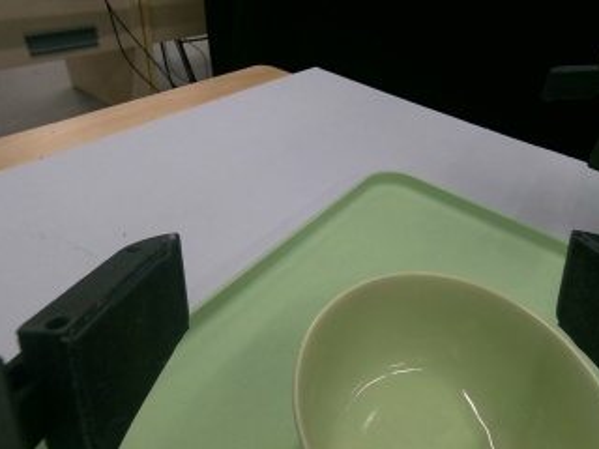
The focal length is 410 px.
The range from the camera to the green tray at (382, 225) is 32.5 cm.
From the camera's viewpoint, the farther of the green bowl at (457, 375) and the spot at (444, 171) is the spot at (444, 171).
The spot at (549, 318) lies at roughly 25.8 cm from the camera.
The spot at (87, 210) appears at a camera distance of 31.3 cm.
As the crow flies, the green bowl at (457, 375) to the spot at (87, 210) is 27.7 cm.
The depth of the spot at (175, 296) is 8.8 cm.
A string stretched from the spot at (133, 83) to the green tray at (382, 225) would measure 145.9 cm.
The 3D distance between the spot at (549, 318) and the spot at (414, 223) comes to 12.0 cm.
